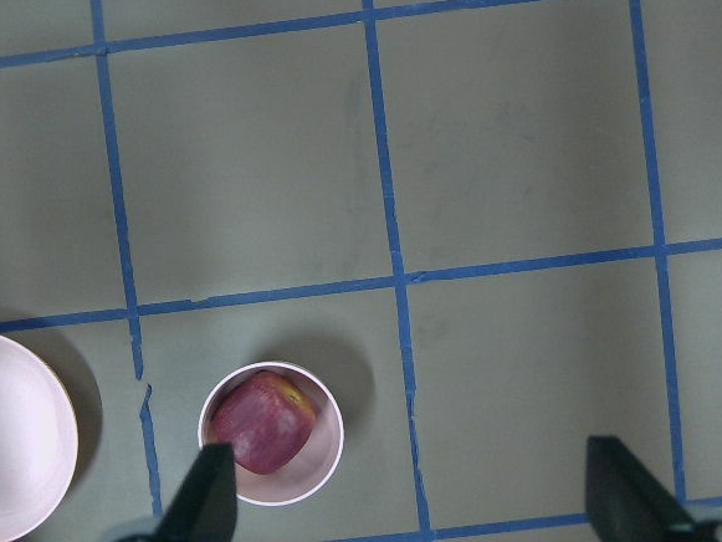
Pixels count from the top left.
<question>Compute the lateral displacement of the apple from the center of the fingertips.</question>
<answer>Approximately 0.095 m to the left.</answer>
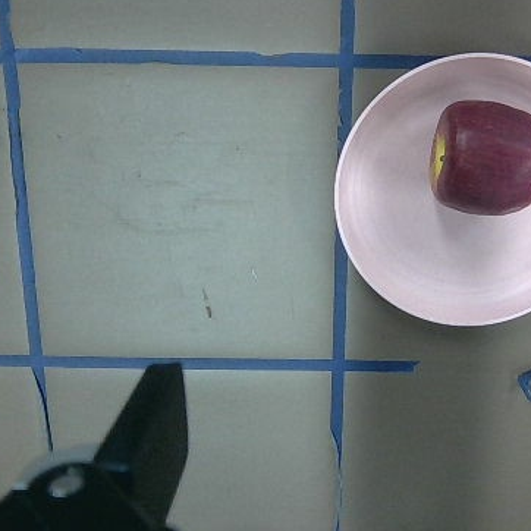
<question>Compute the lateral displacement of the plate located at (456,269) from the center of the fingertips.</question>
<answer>Approximately 0.069 m to the right.</answer>
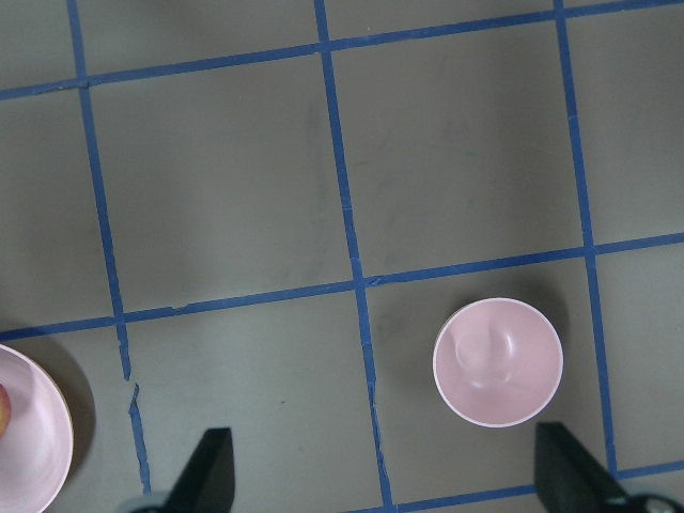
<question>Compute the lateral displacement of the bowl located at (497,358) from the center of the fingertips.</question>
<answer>Approximately 0.141 m to the right.</answer>
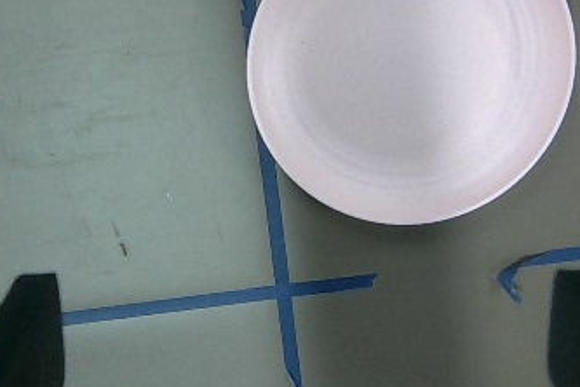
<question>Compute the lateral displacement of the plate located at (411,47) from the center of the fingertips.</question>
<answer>Approximately 0.084 m to the right.</answer>
